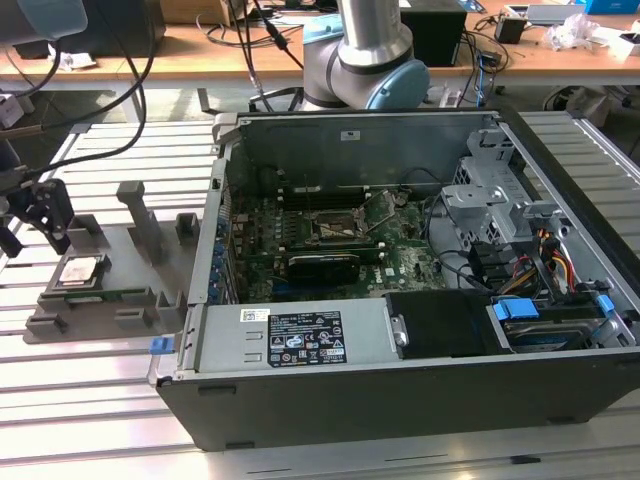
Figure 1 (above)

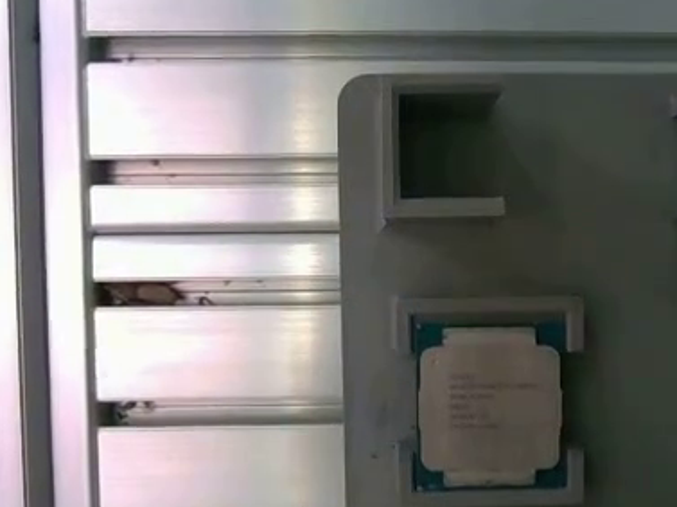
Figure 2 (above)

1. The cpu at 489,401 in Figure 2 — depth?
21.0 centimetres.
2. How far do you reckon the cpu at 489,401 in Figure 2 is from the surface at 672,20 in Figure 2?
13.8 centimetres.
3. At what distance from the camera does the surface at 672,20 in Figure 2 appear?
22.4 centimetres.
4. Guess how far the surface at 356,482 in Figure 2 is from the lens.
22.8 centimetres.
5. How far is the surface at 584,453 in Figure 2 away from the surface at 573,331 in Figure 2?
4.4 centimetres.
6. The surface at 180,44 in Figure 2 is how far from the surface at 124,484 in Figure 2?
14.6 centimetres.
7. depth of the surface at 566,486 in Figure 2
21.1 centimetres.
